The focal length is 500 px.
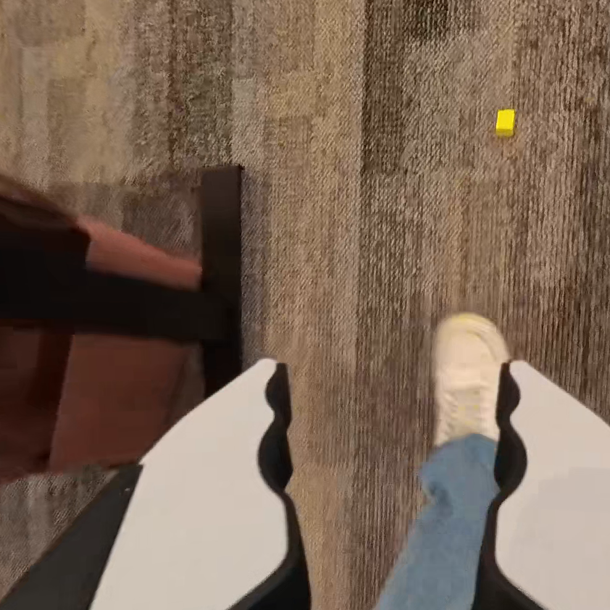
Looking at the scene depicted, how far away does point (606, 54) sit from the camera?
757 mm

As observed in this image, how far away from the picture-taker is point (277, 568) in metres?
0.067

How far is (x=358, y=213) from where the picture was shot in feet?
2.971

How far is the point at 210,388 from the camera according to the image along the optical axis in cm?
96.3

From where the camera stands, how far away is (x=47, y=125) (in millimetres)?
1243

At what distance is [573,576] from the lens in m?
0.058

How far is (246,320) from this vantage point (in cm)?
97.9

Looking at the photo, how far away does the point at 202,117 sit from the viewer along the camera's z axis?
1074mm
